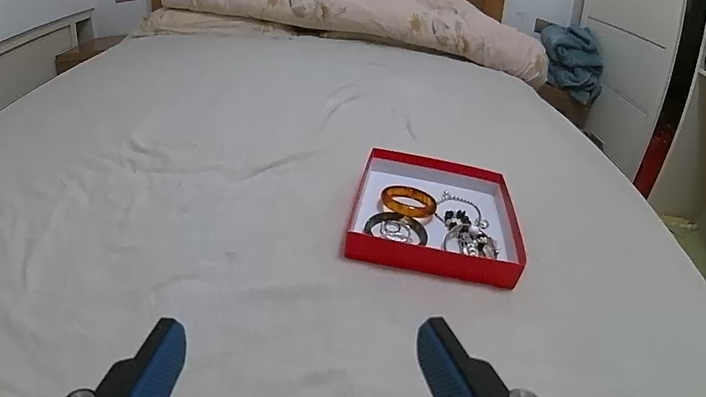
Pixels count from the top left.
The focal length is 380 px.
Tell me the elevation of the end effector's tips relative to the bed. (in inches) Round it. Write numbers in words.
seven inches
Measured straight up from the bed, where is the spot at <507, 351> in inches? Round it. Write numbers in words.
zero inches
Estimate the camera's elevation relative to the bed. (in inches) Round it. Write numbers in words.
eleven inches
